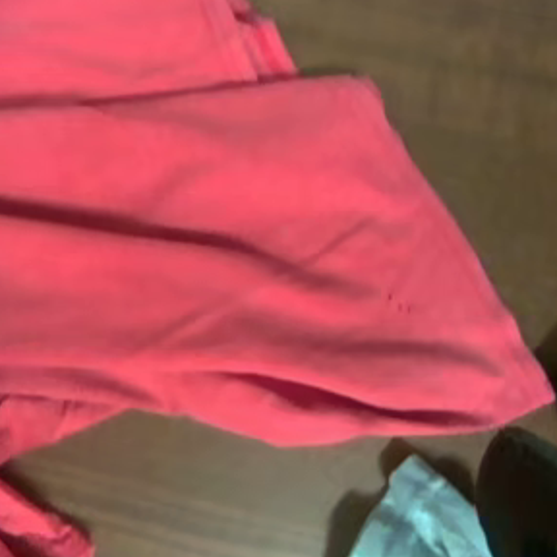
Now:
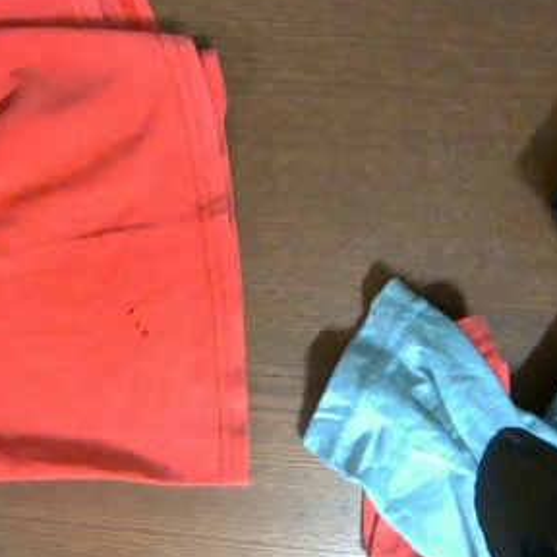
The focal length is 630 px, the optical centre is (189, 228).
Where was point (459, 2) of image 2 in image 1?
[489, 212]
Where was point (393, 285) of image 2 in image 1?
[411, 461]
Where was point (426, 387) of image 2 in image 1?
out of view
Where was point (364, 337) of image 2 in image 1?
[386, 507]
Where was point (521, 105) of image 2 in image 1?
[536, 308]
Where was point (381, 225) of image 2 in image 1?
hidden
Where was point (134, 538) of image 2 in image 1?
out of view
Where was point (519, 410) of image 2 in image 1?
out of view
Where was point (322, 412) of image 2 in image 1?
out of view
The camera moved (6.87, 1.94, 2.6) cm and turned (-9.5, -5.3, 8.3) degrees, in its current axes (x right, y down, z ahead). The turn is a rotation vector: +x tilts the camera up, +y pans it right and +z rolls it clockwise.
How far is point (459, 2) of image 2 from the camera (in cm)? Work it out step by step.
Same point in image 1: (489, 212)
Lens distortion: small
Corrected for the turn = (489, 212) rotated by (9.5, 5.3, -8.3) degrees = (559, 51)
Parallax in x = 559 - 459 = 100 px
Pixels from centre = 559 - 189 = 370 px
Depth = (focal length * move right - pixels from centre * move ahead) / parallax = (630 * 6.87 - 370 * 2.6) / 100 = (4328.1 - 962) / 100 = 3366.1 / 100 = 33.7 cm
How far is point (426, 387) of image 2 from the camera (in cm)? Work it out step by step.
Same point in image 1: out of view, so can't triangulate
Estimated depth ~ 30.8 cm
